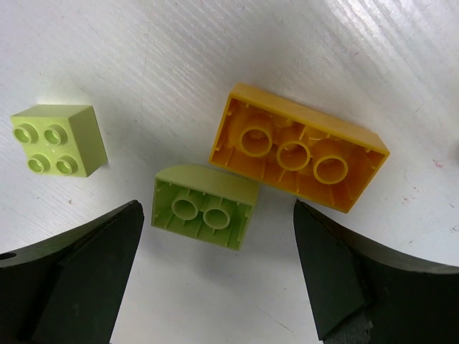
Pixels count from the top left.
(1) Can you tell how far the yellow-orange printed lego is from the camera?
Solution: 114 mm
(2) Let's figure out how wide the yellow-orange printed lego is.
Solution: 34 mm
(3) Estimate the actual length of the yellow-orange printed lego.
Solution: 62 mm
